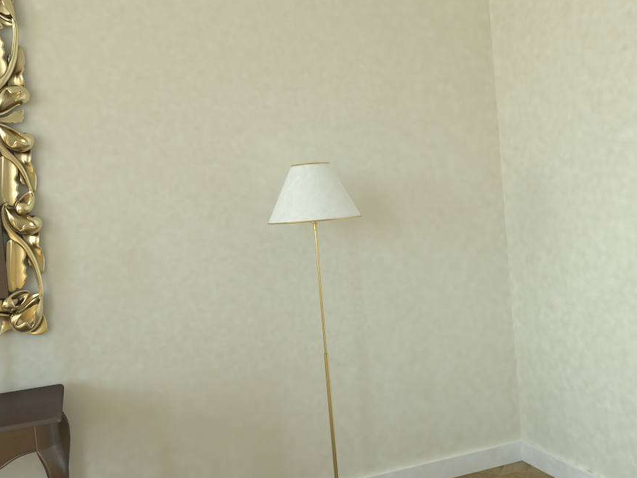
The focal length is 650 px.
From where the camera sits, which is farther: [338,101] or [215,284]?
[338,101]

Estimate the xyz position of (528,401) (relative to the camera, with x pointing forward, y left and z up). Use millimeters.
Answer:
(3298, -1049, -812)

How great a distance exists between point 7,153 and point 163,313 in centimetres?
88

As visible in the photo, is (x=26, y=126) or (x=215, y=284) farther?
(x=215, y=284)

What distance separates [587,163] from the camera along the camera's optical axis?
2.76 metres

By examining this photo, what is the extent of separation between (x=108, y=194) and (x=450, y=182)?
63.5 inches

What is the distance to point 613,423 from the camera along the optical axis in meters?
2.78

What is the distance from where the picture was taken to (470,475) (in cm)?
323

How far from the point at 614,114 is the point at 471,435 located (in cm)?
167

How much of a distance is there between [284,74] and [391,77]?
0.53 metres

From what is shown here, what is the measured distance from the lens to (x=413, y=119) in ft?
10.3

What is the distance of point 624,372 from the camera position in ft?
8.85

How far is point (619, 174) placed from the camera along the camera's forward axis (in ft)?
8.56

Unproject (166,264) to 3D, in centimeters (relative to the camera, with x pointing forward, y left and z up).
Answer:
(273, 64, -11)

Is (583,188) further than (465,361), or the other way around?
(465,361)

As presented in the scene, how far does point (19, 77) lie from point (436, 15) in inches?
75.5

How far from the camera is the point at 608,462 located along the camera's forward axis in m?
2.83

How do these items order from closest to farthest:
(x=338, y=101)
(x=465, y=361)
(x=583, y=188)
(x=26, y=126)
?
1. (x=26, y=126)
2. (x=583, y=188)
3. (x=338, y=101)
4. (x=465, y=361)

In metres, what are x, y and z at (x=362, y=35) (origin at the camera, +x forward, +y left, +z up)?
(3.02, -0.20, 0.95)

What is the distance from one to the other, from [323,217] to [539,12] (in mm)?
1440

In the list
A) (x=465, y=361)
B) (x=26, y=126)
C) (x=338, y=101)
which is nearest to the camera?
(x=26, y=126)

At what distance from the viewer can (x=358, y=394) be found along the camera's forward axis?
305cm

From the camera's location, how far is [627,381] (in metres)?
2.68
